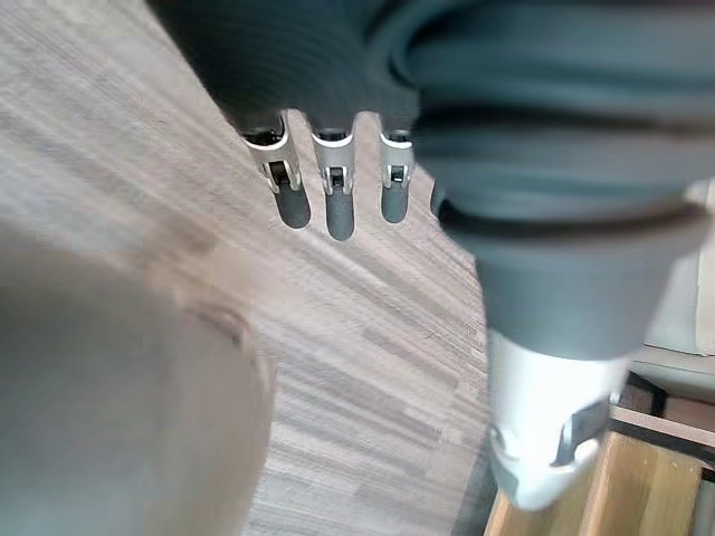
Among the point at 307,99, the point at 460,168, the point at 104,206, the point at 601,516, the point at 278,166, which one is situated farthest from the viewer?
the point at 601,516

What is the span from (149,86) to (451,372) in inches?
30.36

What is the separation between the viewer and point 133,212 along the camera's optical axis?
18.34 inches

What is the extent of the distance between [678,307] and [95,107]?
3.879 ft

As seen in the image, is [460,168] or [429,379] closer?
[460,168]

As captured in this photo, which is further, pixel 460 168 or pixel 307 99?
pixel 307 99

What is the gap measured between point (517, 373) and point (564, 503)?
850 millimetres

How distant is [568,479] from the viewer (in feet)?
0.326

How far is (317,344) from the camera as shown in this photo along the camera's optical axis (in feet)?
2.015

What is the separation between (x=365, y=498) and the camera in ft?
2.200

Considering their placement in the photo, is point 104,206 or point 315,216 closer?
point 104,206

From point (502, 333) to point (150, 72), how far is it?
1.980ft

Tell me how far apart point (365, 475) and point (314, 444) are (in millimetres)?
142

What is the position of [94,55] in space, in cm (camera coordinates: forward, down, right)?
(44.2, -29.2, -36.0)

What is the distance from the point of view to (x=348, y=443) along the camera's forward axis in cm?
64.9

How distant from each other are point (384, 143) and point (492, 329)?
93mm

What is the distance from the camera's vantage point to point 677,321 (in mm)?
799

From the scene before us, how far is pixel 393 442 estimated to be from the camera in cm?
70.7

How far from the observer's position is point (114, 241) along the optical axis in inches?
17.90

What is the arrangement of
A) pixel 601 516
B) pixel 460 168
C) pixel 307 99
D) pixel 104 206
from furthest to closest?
pixel 601 516 → pixel 104 206 → pixel 307 99 → pixel 460 168

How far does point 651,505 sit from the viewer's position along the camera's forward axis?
24.49 inches

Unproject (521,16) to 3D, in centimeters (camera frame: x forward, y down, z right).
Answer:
(4.1, -3.2, 1.9)

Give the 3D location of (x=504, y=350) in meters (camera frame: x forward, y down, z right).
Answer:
(0.075, 0.016, 0.030)
